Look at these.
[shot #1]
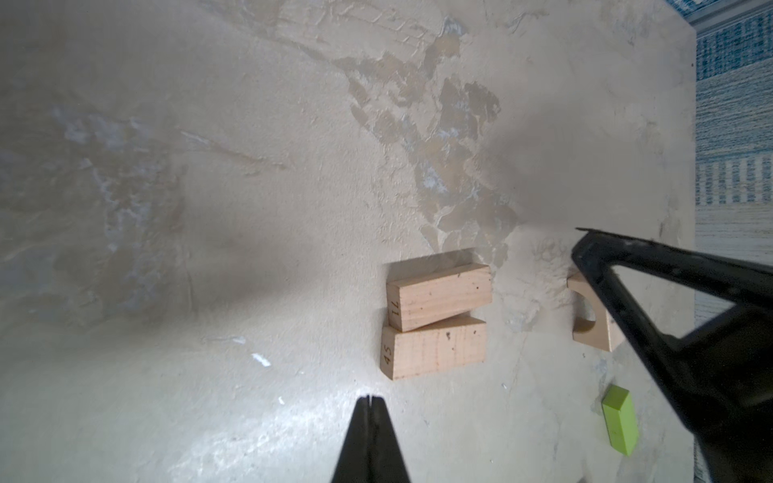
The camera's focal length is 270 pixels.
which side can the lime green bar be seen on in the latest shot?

Right.

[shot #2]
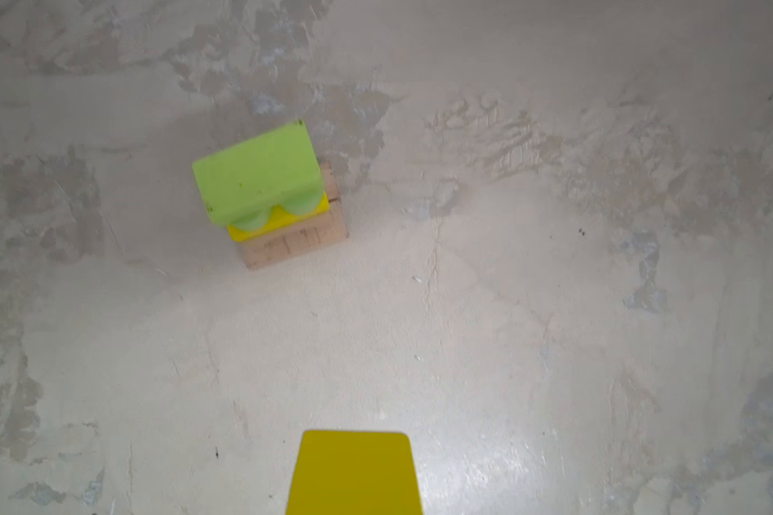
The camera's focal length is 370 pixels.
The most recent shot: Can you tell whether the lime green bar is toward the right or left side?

Left.

